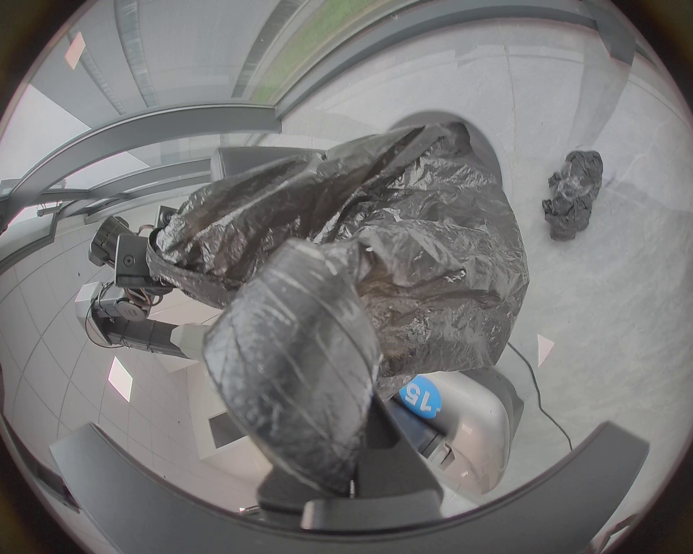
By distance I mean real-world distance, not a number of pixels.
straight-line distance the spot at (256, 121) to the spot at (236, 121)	11.4cm.
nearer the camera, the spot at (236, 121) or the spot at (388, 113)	The spot at (388, 113).
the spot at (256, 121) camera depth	82.1cm.
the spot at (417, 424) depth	29.7cm.
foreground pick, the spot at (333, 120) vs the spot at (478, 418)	The spot at (478, 418).
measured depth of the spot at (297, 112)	75.6cm.
